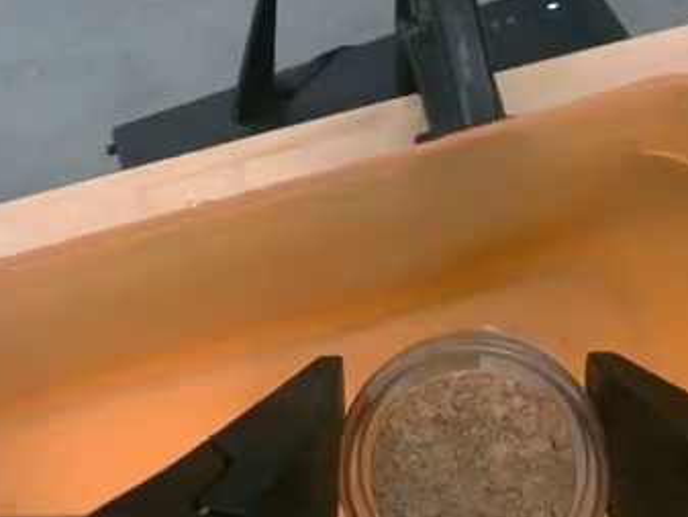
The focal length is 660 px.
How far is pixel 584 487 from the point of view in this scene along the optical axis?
8.9 cm

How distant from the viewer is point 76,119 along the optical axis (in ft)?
3.747

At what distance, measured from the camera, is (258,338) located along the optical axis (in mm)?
147

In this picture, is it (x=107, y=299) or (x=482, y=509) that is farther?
(x=107, y=299)

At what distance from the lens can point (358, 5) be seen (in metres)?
1.143

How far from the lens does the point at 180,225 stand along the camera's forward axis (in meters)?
0.099

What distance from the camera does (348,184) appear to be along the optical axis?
0.316 ft

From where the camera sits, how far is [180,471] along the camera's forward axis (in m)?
0.069

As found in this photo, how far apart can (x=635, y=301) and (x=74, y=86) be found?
3.894 feet

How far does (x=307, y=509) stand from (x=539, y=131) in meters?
0.060

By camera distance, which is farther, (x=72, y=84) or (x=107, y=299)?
(x=72, y=84)

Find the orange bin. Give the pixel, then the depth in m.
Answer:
(64,356), 0.134 m

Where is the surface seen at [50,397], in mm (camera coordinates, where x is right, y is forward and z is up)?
(-62, 148, -30)

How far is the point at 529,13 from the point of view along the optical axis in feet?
1.991

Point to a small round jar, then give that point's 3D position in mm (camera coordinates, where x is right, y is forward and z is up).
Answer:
(470,464), at (18, 93, -30)

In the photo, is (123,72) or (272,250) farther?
(123,72)

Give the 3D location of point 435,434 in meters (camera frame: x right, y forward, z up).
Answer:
(0.014, 0.095, -0.026)

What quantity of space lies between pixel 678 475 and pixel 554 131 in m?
0.050

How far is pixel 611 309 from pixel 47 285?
4.39 inches
